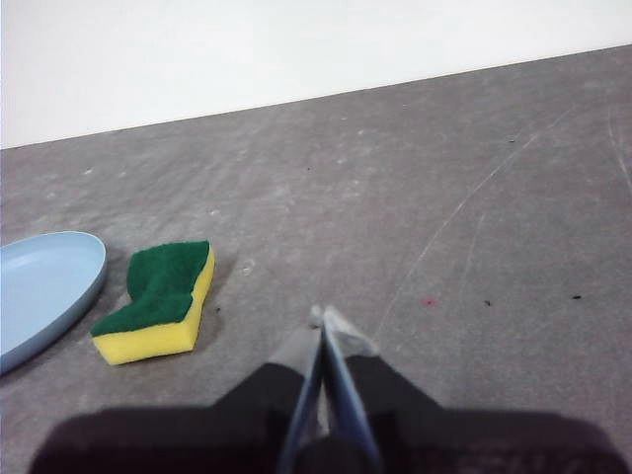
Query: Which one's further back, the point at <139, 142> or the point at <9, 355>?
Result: The point at <139, 142>.
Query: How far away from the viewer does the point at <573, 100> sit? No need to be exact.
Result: 54 cm.
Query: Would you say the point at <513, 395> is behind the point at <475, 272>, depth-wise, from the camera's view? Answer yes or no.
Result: No.
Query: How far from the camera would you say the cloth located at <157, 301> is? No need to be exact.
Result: 31 cm.
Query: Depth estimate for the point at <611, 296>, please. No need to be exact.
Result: 28 cm.
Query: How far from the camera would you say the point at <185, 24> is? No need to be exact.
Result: 74 cm.
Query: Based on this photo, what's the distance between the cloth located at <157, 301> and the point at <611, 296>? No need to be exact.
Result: 30 cm.
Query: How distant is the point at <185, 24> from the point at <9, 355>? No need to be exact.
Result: 61 cm.
